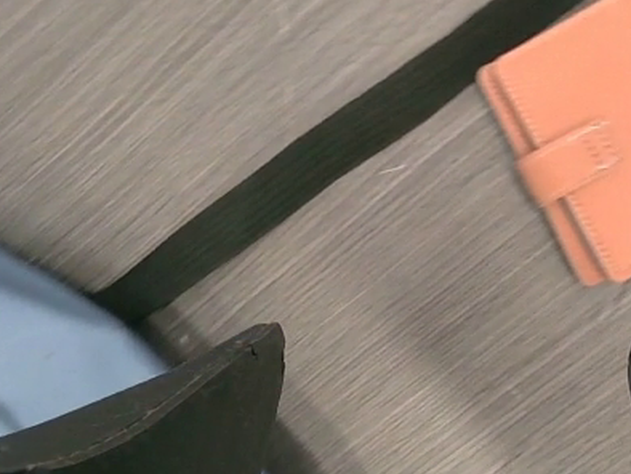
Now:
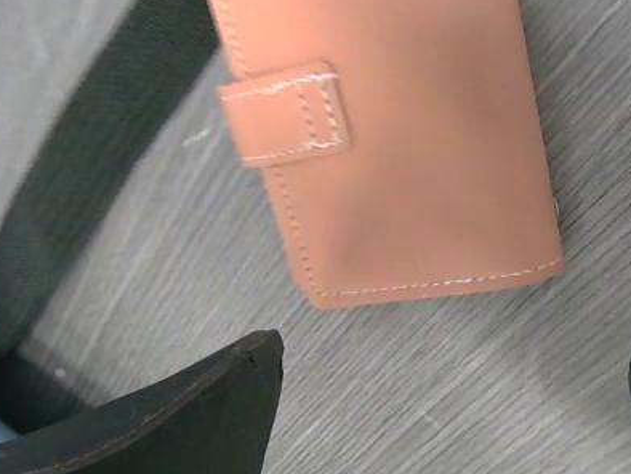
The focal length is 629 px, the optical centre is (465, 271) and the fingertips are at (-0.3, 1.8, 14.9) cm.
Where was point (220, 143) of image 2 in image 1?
[410, 175]
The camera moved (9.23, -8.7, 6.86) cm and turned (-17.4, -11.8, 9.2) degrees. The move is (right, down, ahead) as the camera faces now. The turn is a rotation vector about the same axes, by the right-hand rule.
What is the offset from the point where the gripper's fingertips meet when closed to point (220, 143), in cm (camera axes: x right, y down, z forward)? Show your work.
Same point in image 1: (410, 175)
Lens distortion: small
Corrected for the turn = (410, 175) rotated by (17.4, 11.8, -9.2) degrees = (509, -36)
Disparity in x = 509 − 220 = 289 px
Pixels from centre = 509 − 465 = 44 px
Depth = (focal length × move right − pixels from centre × move ahead) / disparity = (629 × 9.23 − 44 × 6.86) / 289 = (5805.67 − 301.84) / 289 = 5503.83 / 289 = 19.0 cm
Right of the camera = (x − centre x) × depth / focal length = (220 − 465) × 19.0 / 629 = -7.4 cm
Down from the camera = (y − centre y) × depth / focal length = (143 − 271) × 19.0 / 629 = -3.9 cm
From the fingertips = (right, down, depth) − fingertips = (-7.4, -3.9, 19.0) − (-0.3, 1.8, 14.9) = (-7.1, -5.7, 4.1) cm
If I closed now, would that point be between the fingertips? no
